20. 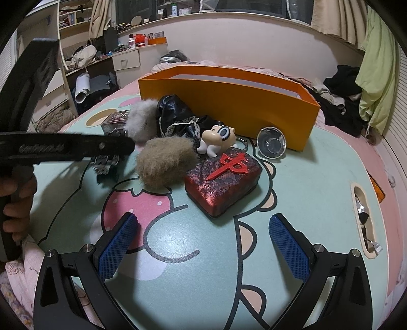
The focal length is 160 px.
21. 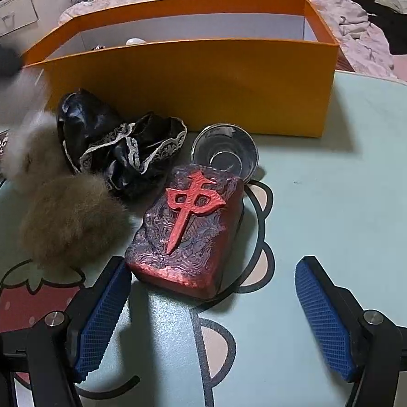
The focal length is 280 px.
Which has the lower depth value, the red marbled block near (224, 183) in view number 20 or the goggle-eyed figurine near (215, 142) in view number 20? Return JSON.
{"answer": "red marbled block"}
